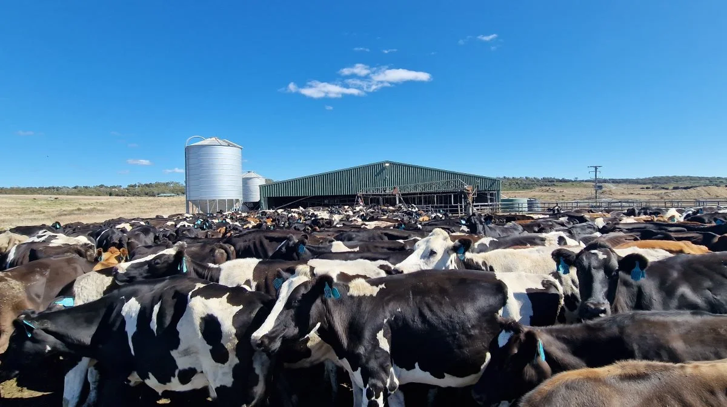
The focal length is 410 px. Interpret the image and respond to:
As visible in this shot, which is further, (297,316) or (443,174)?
(443,174)

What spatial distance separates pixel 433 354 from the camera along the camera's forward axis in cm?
407

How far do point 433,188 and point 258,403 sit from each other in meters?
43.4

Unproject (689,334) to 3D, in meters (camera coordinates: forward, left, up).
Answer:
(3.31, -2.66, -1.07)

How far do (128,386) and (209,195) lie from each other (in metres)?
41.6

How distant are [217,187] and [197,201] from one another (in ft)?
8.53

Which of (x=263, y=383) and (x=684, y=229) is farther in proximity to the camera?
(x=684, y=229)

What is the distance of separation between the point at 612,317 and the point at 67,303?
6.47 metres

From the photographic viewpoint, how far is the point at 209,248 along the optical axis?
966 cm

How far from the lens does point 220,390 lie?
162 inches

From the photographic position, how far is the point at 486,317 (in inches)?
165

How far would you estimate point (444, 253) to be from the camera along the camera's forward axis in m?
6.89

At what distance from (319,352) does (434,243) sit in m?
3.02

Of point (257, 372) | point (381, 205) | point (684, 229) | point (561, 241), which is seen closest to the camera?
point (257, 372)

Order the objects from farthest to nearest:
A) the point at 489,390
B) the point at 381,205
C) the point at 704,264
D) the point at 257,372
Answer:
1. the point at 381,205
2. the point at 704,264
3. the point at 257,372
4. the point at 489,390

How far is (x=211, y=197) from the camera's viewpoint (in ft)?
143

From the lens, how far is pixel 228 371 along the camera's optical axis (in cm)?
410

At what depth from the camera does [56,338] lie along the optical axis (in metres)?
4.66

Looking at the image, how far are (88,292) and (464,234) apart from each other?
897 centimetres

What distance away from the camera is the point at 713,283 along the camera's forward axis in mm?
5059

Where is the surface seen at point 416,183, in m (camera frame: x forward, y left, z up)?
(46.94, -6.14, 2.28)

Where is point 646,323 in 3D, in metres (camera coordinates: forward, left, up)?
(3.43, -2.40, -1.02)

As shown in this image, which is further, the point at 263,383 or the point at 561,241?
the point at 561,241
